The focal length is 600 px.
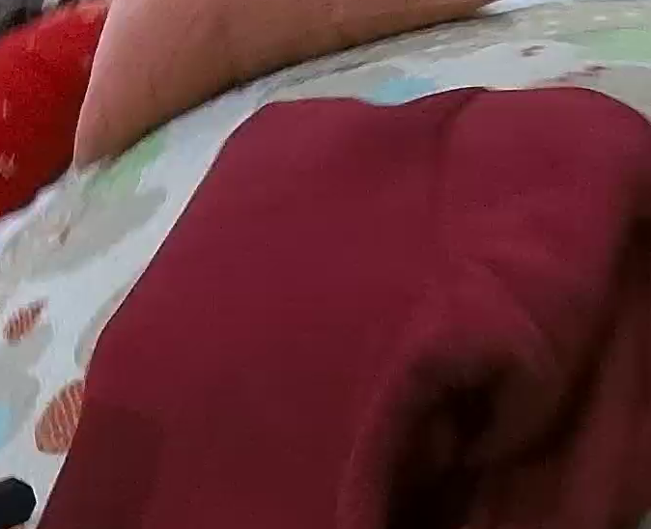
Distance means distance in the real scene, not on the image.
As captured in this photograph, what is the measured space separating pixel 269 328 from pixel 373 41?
0.425 metres

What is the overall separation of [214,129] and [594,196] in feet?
1.263

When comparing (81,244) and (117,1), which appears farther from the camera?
(117,1)

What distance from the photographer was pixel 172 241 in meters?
0.236

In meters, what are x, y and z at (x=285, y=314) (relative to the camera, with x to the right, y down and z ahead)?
(-0.012, 0.015, 0.177)

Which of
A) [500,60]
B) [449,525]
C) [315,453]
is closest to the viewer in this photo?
[449,525]

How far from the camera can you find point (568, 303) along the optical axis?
137 millimetres

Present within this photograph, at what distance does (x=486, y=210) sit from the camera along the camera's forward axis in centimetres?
17.1

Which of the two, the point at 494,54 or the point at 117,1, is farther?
the point at 117,1

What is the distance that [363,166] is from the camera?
0.707 feet

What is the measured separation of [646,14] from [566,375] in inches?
16.45

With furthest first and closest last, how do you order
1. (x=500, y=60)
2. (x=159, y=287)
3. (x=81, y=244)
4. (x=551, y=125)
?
(x=81, y=244)
(x=500, y=60)
(x=159, y=287)
(x=551, y=125)

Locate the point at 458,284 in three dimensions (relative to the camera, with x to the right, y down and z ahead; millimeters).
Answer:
(32, 4, 143)

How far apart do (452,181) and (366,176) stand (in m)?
0.034

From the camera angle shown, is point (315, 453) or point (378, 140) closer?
point (315, 453)

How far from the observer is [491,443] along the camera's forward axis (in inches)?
4.94

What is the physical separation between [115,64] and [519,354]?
1.669ft

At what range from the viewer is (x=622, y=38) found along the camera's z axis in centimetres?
37.6

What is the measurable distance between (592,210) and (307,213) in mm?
95

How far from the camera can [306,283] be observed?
0.182 meters

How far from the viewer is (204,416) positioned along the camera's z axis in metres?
0.164

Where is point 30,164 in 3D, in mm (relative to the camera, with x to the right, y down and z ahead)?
(-338, -134, 632)

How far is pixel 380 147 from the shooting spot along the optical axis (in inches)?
8.62
